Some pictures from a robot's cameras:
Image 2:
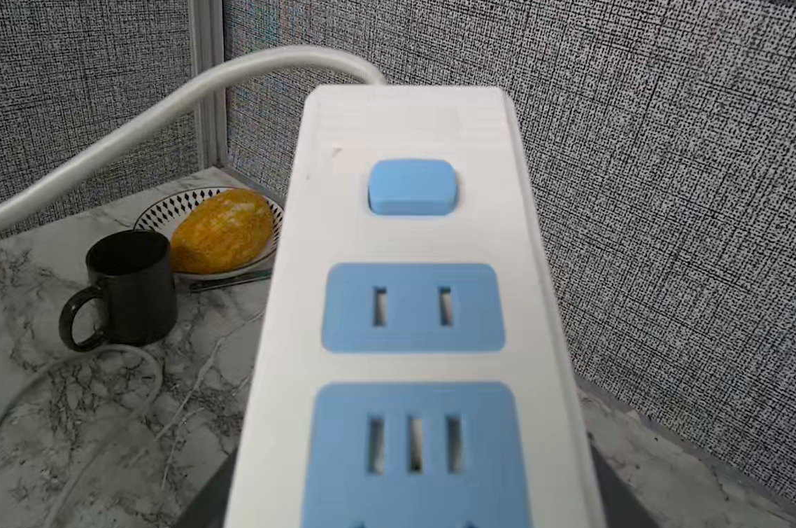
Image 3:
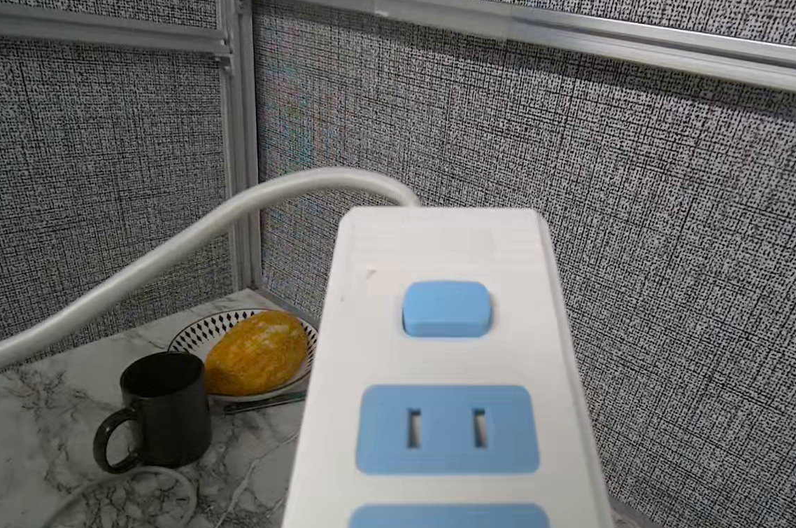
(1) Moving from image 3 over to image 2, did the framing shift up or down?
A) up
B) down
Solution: B)
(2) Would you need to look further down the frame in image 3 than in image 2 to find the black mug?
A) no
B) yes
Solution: B)
